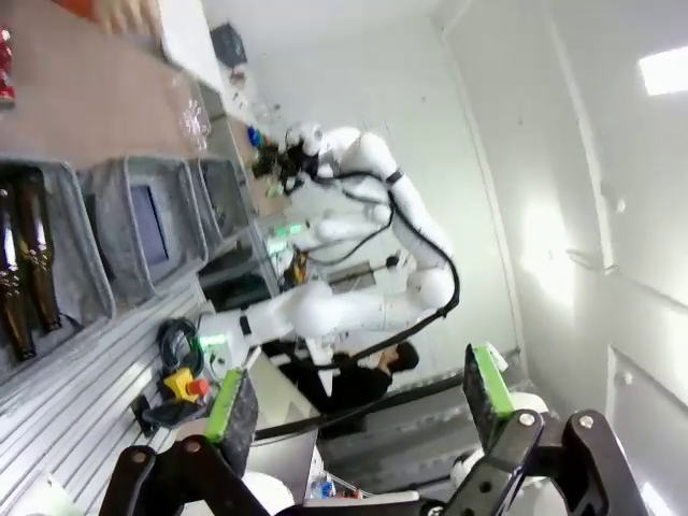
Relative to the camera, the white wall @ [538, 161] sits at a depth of two hundred fifty centimetres.
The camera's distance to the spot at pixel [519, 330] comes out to four hundred two centimetres.
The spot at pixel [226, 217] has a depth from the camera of one hundred eleven centimetres.
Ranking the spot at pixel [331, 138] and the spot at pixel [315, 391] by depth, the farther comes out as the spot at pixel [315, 391].
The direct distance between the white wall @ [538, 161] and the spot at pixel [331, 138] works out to two hundred twelve centimetres.
